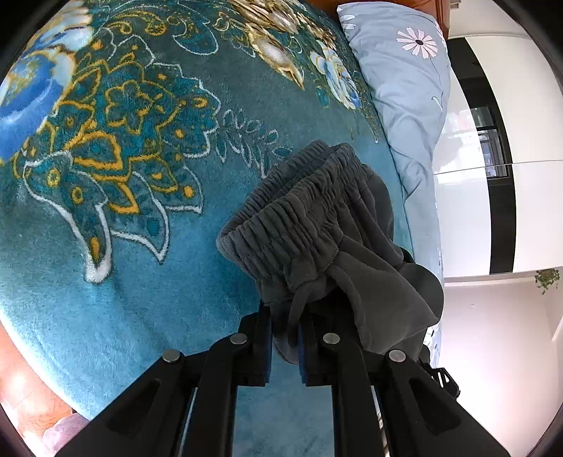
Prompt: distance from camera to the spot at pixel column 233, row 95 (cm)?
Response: 14.7 centimetres

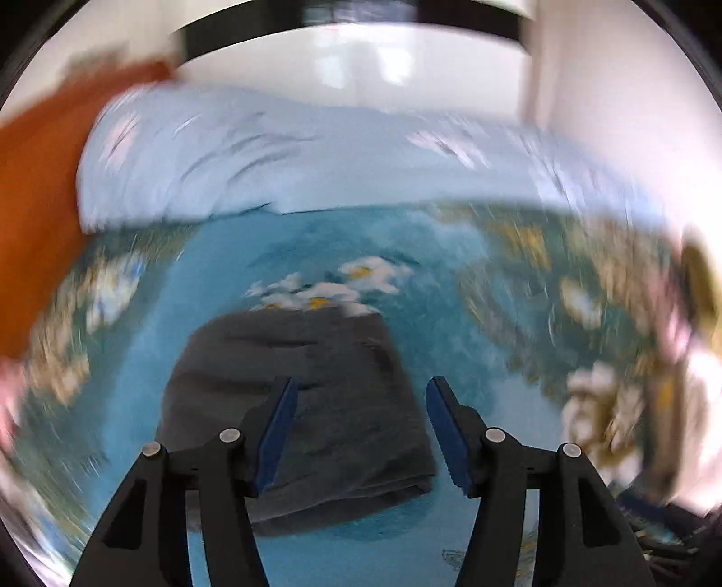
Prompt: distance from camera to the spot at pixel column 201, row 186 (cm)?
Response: 47.3 centimetres

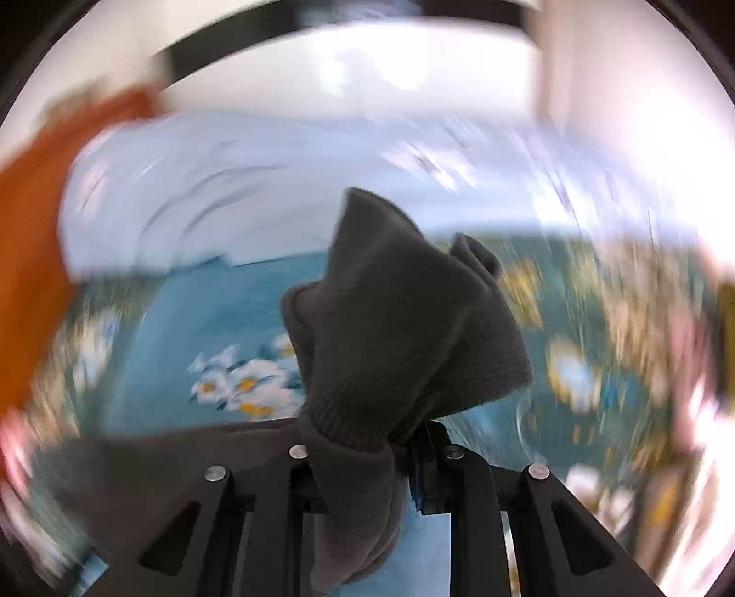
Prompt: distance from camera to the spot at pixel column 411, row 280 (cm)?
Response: 8.0 centimetres

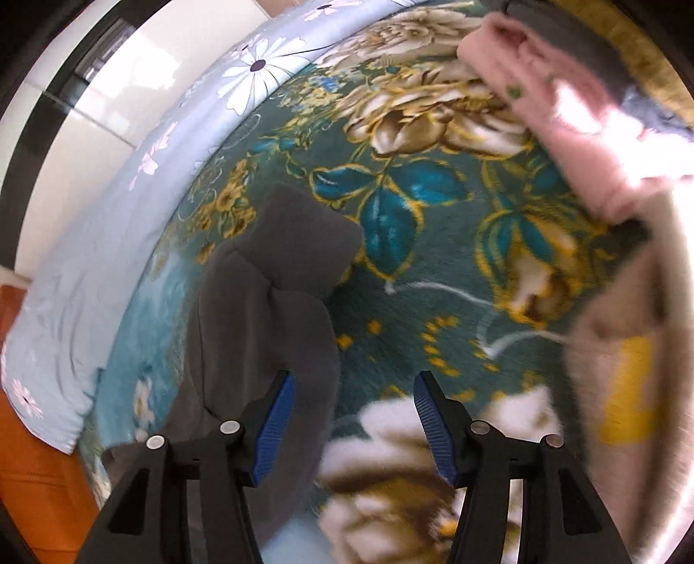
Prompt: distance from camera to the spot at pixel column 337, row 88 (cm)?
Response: 25.5 centimetres

